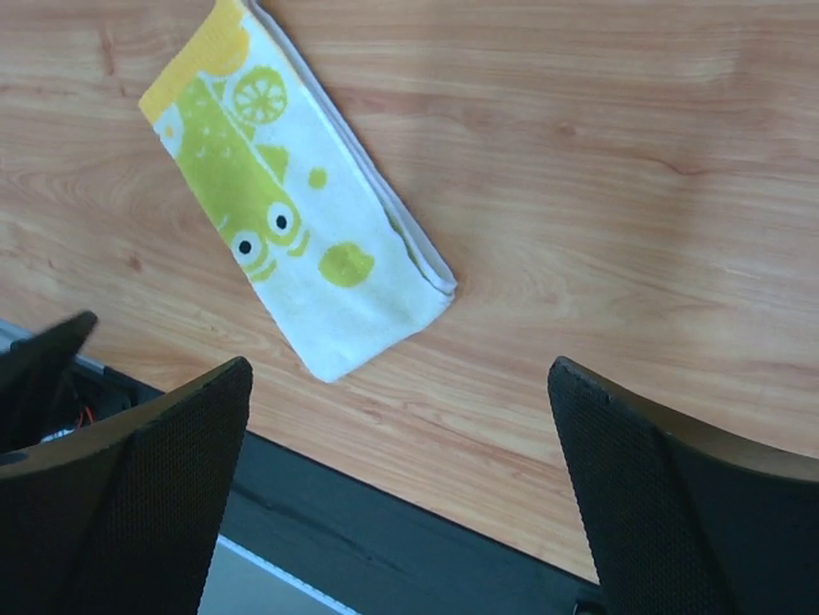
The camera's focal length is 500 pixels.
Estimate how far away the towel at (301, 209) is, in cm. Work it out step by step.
True size ≈ 23.9 cm
Edges: (187, 45), (395, 343)
Apparent size = √((395 - 187)² + (343 - 45)²) = 363 px
Distance = focal length × true size / apparent size = 500 × 23.9 / 363 = 32.9 cm
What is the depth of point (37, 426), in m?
0.22
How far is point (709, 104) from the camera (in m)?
0.23
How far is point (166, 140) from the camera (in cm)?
35.1
